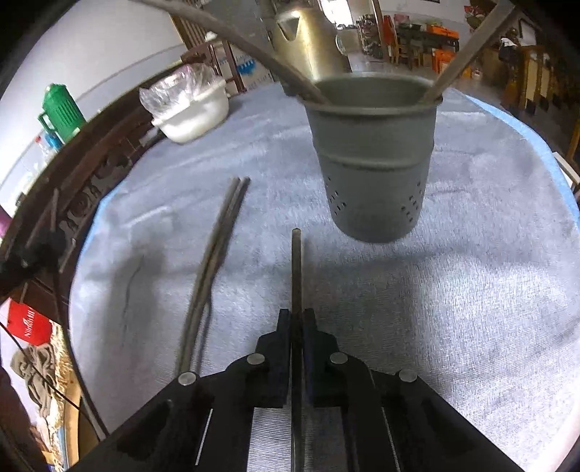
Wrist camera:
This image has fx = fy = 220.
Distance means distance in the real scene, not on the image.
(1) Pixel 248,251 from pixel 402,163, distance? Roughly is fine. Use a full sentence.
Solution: Measured point to point, pixel 248,251 and pixel 402,163 are 0.13 m apart.
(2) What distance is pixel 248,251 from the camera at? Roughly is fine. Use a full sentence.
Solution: The camera sees pixel 248,251 at a depth of 0.18 m.
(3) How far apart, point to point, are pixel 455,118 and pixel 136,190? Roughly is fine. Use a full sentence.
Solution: From pixel 455,118 to pixel 136,190 it is 0.57 m.
